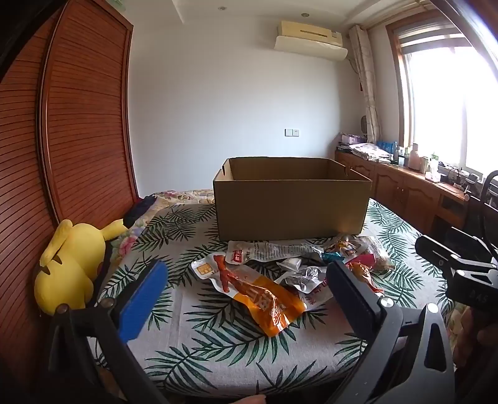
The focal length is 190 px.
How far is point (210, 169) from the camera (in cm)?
216.9
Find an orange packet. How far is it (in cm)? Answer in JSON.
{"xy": [265, 301], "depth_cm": 21.3}
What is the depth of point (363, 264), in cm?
24.9
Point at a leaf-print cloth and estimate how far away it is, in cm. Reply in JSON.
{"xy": [199, 351], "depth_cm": 16.1}
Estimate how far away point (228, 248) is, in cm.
34.0
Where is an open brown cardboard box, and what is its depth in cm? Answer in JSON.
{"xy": [289, 199], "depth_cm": 32.9}
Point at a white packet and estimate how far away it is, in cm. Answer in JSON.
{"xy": [268, 252], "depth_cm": 31.1}
